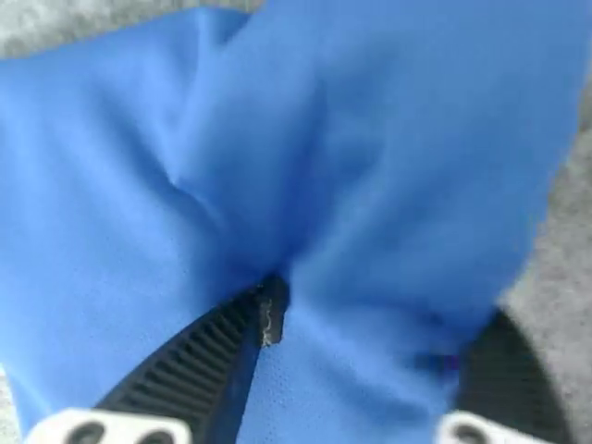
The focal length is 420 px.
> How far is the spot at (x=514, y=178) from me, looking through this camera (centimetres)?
9.6
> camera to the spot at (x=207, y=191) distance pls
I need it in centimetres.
10.7
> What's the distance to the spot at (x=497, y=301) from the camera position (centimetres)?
10.9
